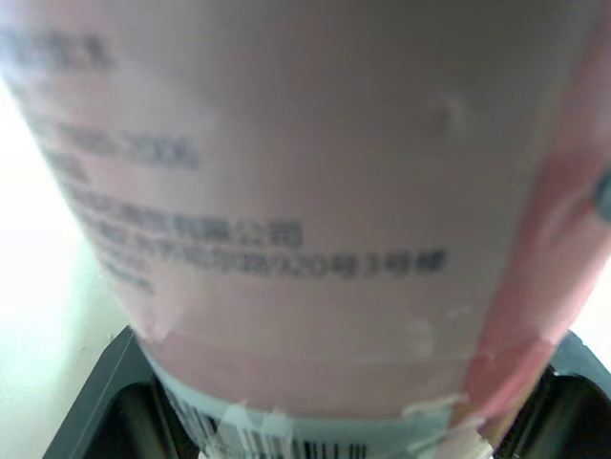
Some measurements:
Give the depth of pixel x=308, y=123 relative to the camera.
~41 mm.
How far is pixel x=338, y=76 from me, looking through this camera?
~39 mm.
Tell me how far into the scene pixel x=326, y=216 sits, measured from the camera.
~45 mm.
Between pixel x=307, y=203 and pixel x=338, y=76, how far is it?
~14 mm.
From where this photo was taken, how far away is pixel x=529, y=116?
~44 mm.
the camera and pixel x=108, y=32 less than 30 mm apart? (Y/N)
N.
